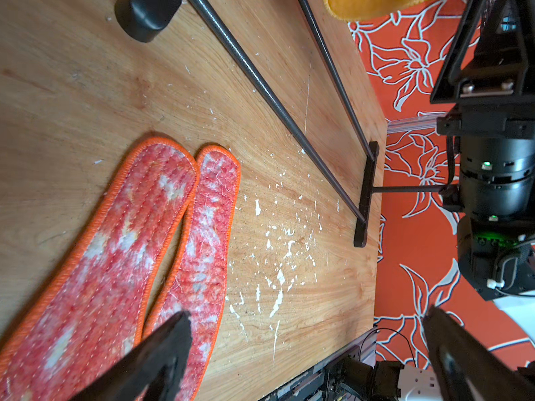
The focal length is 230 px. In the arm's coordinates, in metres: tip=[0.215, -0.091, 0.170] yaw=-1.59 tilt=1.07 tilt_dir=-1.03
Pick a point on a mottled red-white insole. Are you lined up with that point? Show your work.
Mottled red-white insole: at (79, 330)
Going straight down, the gripper lands at: (139, 264)
Error right in the image ≈ -0.034 m
Error up in the image ≈ -0.033 m
Image right, in the arm's axes = (cos(yaw), sin(yaw)) = (cos(-1.59), sin(-1.59)) = (-0.019, -1.000)
Image up, in the arm's axes = (-sin(yaw), cos(yaw)) = (1.000, -0.019)
Move = error right × image right + error up × image up = -0.034 × (-0.019, -1.000) + (-0.033) × (1.000, -0.019) = (-0.032, 0.035) m
Goal = tip + move = (0.215, -0.091) + (-0.032, 0.035) = (0.183, -0.056) m
Distance to move = √((-0.032)² + 0.035²) = 0.047 m
Lined up (within 0.02 m)? 0.047 ≥ 0.02, so no
